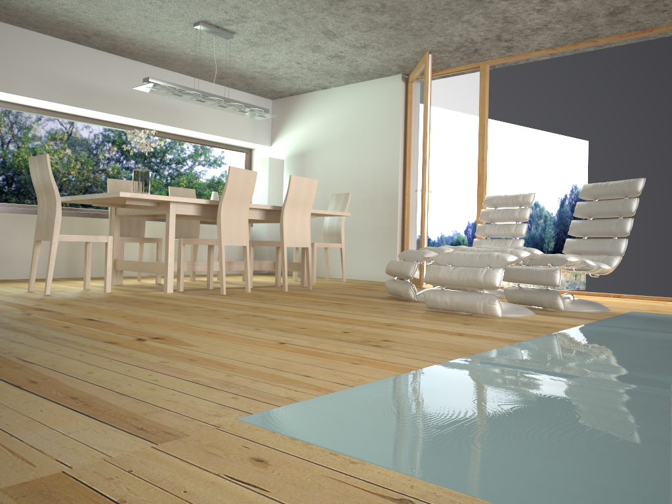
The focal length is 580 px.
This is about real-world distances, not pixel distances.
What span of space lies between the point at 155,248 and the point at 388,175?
9.43 ft

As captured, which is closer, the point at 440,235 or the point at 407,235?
the point at 407,235

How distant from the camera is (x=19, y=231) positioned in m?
5.67

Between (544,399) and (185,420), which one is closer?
(185,420)

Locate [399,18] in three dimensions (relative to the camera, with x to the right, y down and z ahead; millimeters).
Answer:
(563, -1925, 5172)

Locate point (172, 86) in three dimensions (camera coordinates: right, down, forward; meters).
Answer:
(-1.42, -1.30, 5.08)

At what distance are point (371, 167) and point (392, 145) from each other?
1.27 feet

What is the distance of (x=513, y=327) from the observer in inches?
123

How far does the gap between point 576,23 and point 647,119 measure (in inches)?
42.3

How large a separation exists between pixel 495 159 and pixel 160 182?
4.09 meters

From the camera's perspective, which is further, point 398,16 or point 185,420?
point 398,16

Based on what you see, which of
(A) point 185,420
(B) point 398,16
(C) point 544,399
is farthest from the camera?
(B) point 398,16

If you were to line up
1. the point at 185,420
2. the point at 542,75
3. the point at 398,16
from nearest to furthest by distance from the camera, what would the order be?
1. the point at 185,420
2. the point at 398,16
3. the point at 542,75

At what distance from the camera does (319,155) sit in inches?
300

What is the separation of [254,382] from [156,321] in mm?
1396

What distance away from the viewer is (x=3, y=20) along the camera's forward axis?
5478mm

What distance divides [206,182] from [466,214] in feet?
63.7

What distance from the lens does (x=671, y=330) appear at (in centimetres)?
316

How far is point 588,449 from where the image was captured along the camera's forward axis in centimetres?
121

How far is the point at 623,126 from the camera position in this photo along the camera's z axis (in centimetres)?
539

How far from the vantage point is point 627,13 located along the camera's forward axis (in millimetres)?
4936

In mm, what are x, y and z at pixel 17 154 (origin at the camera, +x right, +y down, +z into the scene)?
(-3316, -833, 6054)

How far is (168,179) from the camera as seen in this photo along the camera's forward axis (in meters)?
7.45
